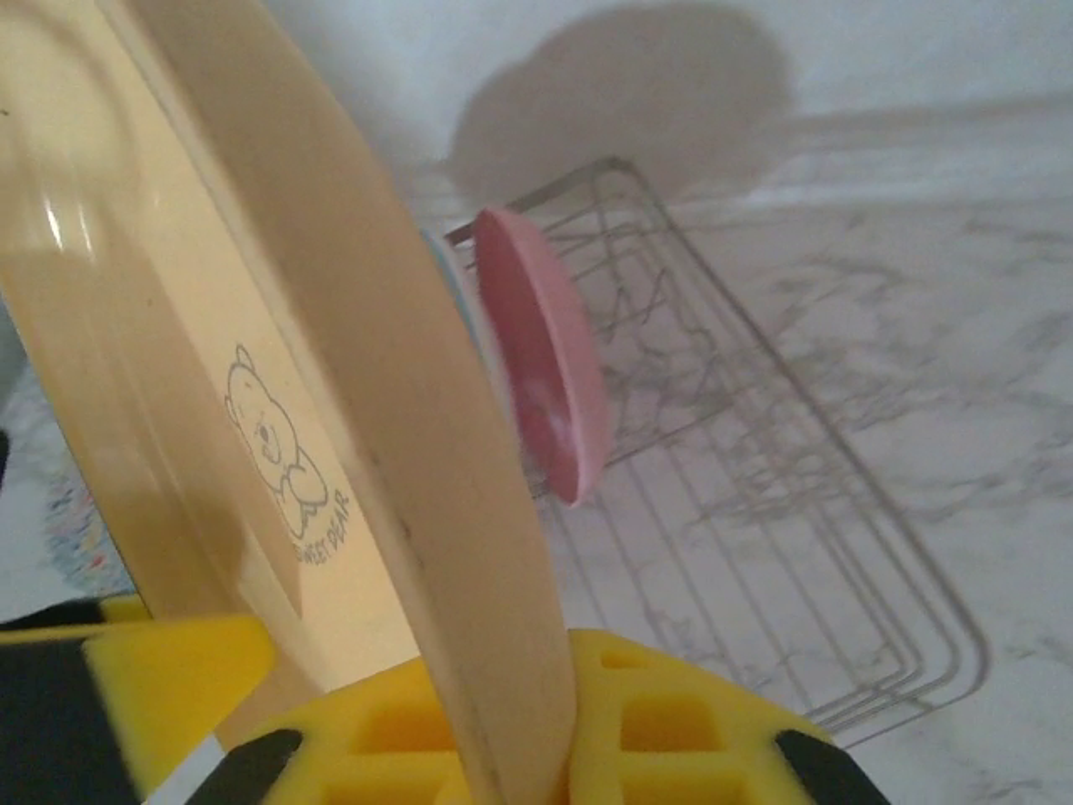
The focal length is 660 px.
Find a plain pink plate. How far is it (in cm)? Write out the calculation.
Position in the image: (533, 306)
Opposite edges: (506, 209), (587, 491)
Apparent span = √((587 - 506)² + (491 - 209)²) = 293 px
True span ≈ 16.5 cm
Distance from the camera = focal length × true span / apparent span = 660 × 16.5 / 293 = 37.2 cm
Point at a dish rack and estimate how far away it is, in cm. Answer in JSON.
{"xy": [735, 544], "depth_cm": 44.9}
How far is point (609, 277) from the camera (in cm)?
58.0
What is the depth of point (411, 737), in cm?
6.9
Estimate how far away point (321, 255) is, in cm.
5.1
